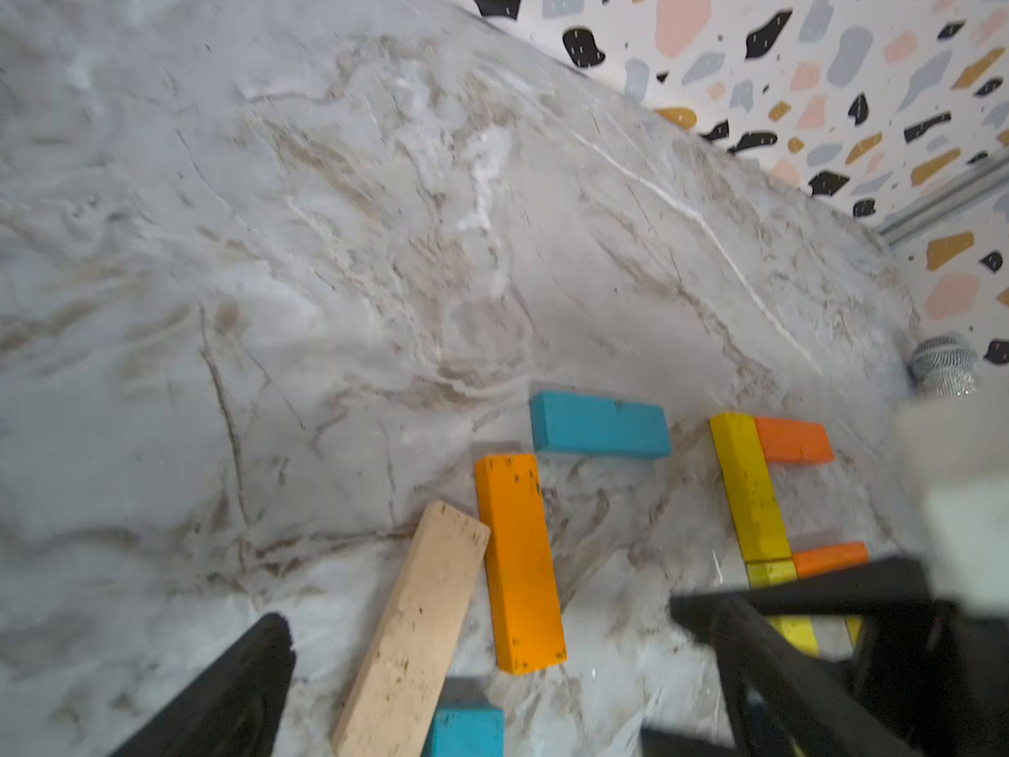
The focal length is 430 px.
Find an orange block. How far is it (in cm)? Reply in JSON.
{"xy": [529, 642], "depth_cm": 18.5}
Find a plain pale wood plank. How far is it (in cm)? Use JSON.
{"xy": [397, 688], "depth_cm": 16.0}
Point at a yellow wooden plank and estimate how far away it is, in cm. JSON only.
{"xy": [744, 465], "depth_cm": 28.7}
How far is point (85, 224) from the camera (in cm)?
17.9
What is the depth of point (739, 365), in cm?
34.9
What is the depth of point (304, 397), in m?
0.193
